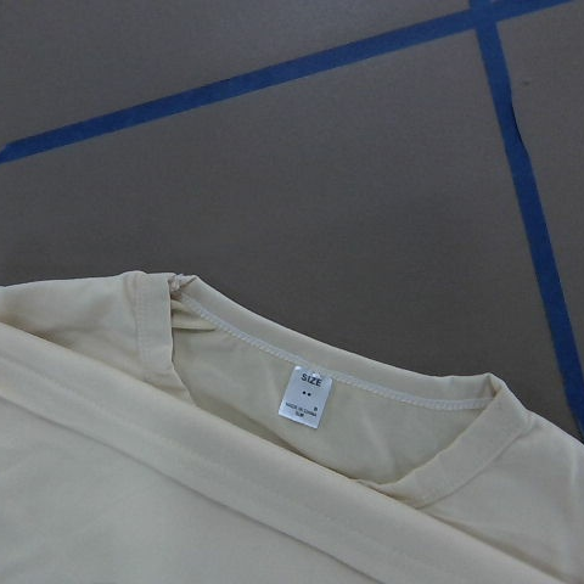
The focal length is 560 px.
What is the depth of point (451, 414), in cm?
27.2
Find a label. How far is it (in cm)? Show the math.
Pixel: (305, 396)
Edge pixels: (297, 421), (313, 371)
Apparent size = √((313 − 297)² + (421 − 371)²) = 52 px
Physical size ≈ 2.6 cm
Depth = focal length × physical size ÷ apparent size = 560 × 2.6 ÷ 52 = 28.0 cm
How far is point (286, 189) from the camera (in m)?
0.287
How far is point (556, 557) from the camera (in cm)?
26.0
